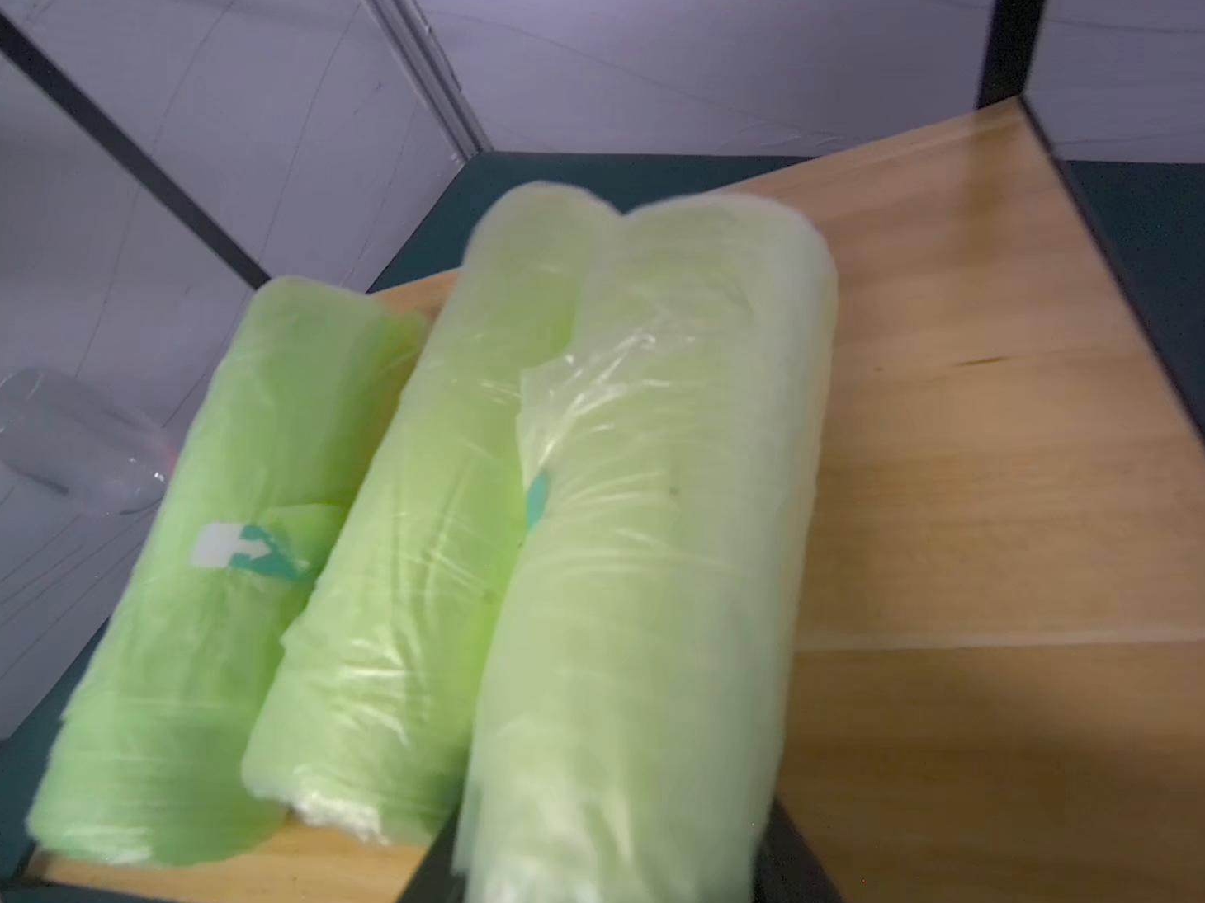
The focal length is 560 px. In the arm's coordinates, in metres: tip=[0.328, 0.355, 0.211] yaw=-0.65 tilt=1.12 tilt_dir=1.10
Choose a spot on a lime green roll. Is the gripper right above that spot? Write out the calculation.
Lime green roll: at (685, 414)
Going straight down, the gripper lands at: (600, 786)
Gap right in the picture ~ 0.026 m
Gap up in the picture ~ 0.045 m
Picture right, in the arm's axes = (cos(yaw), sin(yaw)) = (cos(-0.65), sin(-0.65)) = (0.796, -0.605)
Picture up, in the arm's axes = (-sin(yaw), cos(yaw)) = (0.605, 0.796)
Move = gap right * picture right + gap up * picture up = 0.026 * (0.796, -0.605) + 0.045 * (0.605, 0.796) = (0.048, 0.020) m
New position = tip + move = (0.328, 0.355) + (0.048, 0.020) = (0.376, 0.375) m
Length of the move = sqrt(0.048**2 + 0.020**2) = 0.052 m
Lined up (within 0.02 m)? 0.052 >= 0.02, so no
